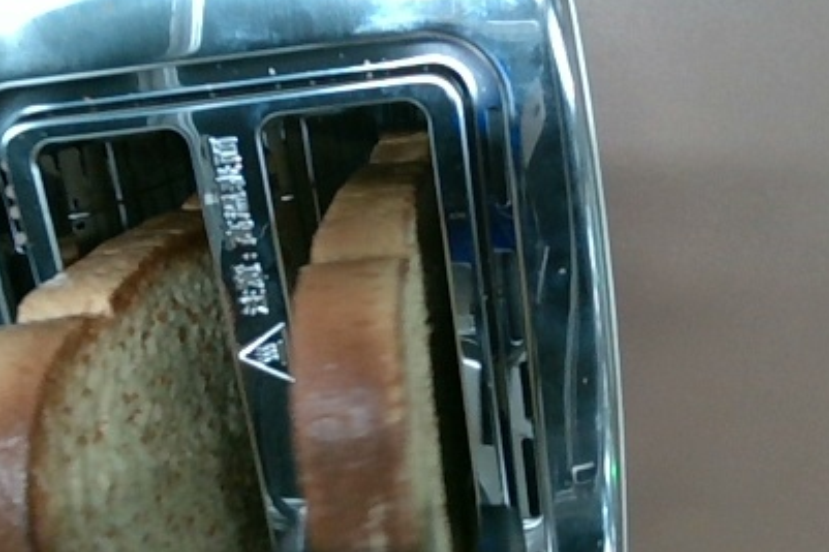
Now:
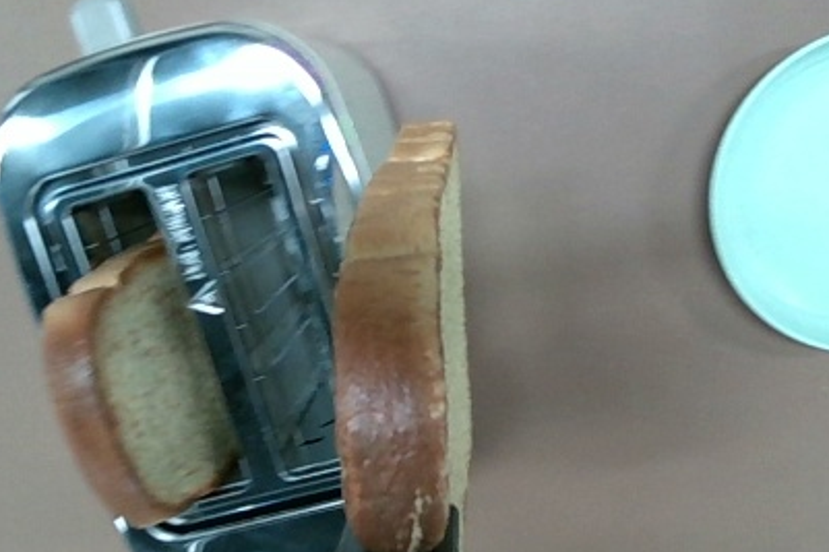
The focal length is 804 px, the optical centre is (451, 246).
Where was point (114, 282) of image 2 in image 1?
[103, 306]
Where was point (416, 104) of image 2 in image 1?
[599, 44]
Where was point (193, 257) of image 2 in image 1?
[252, 275]
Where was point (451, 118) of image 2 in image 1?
[647, 73]
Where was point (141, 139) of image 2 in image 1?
[191, 41]
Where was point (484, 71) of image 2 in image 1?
[711, 10]
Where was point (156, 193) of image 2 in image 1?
[205, 145]
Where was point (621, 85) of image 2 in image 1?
out of view
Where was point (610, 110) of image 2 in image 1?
out of view
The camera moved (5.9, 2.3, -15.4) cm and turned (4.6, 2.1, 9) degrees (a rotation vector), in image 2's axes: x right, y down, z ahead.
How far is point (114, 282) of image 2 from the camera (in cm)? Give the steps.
Same point in image 1: (103, 306)
Lens distortion: small
With the camera's turn undone = (103, 306) rotated by (-4.6, -2.1, -9) degrees = (82, 431)
Shift in y = 431 - 282 = 149 px
Pixels from centre = 431 - 246 = 185 px
Depth = (focal length · move down - pixels from centre · move ahead) / shift = (804 · 2.3 - 185 · (-15.4)) / 149 = (1849.2 - (-2849)) / 149 = 4698.2 / 149 = 31.5 cm
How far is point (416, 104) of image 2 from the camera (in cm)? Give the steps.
Same point in image 1: (599, 44)
Lens distortion: small
With the camera's turn undone = (599, 44) rotated by (-4.6, -2.1, -9) degrees = (539, 94)
Shift in x = 539 - 416 = 123 px
Pixels from centre = 539 - 451 = 88 px
Depth = (focal length · move right - pixels from centre · move ahead) / shift = (804 · 5.9 - 88 · (-15.4)) / 123 = (4743.6 - (-1355.2)) / 123 = 6098.8 / 123 = 49.6 cm
